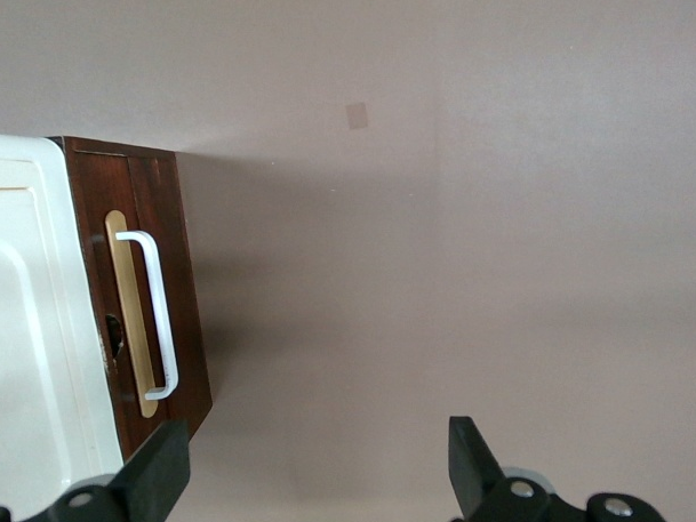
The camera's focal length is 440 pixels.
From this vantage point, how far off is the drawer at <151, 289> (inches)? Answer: 16.8
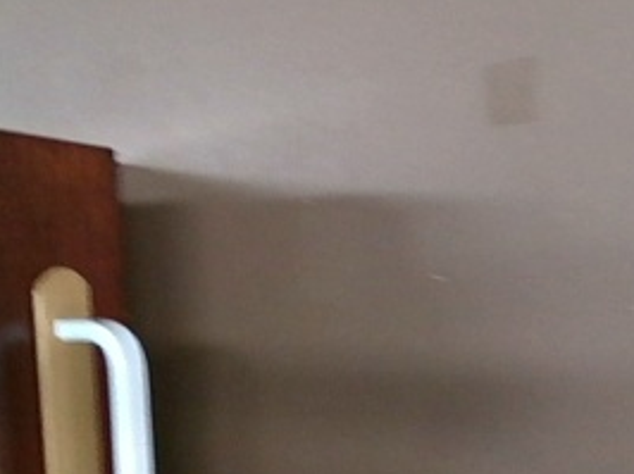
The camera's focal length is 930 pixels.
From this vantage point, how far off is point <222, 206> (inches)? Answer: 19.7
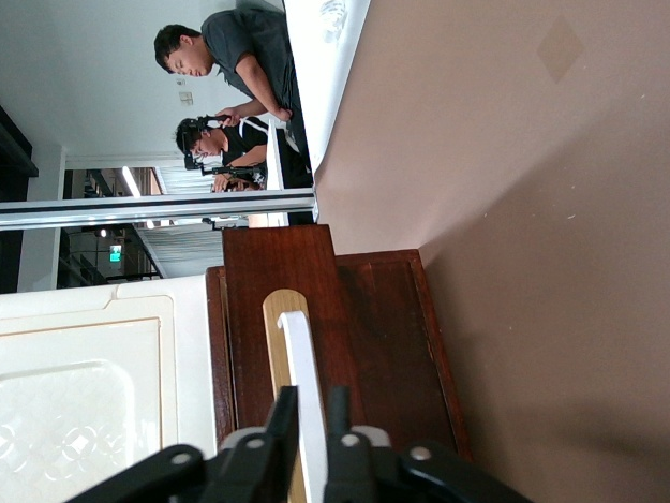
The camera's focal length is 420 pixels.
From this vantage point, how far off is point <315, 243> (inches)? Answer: 12.2
